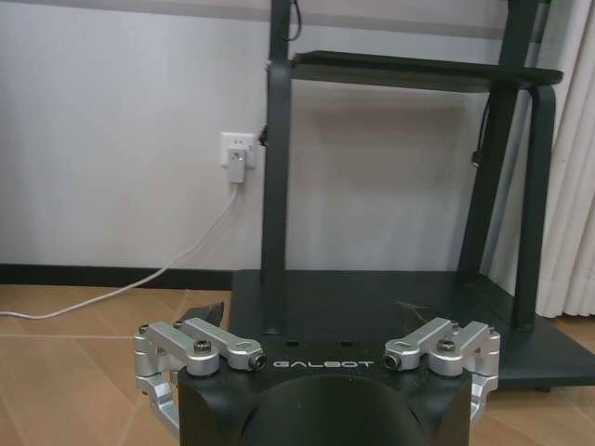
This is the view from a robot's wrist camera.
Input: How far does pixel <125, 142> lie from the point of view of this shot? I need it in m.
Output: 0.890 meters
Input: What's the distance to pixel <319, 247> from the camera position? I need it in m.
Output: 1.004 meters
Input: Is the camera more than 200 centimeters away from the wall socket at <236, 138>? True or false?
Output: false
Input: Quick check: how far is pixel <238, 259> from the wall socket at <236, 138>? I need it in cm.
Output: 32.5 centimeters
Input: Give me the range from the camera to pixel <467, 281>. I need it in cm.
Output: 93.6 centimeters
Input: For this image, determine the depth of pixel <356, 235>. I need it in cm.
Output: 100.0 centimeters
